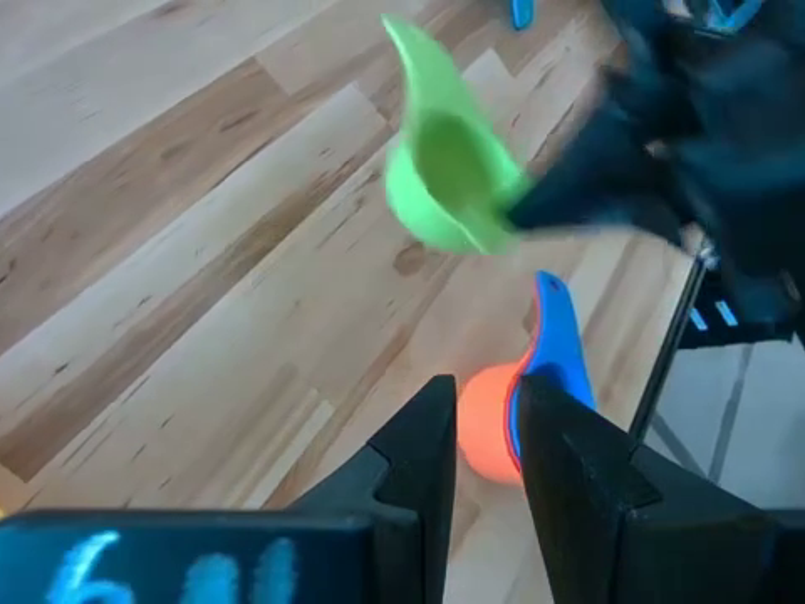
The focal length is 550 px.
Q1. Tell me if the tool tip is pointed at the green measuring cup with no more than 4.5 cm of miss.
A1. Yes

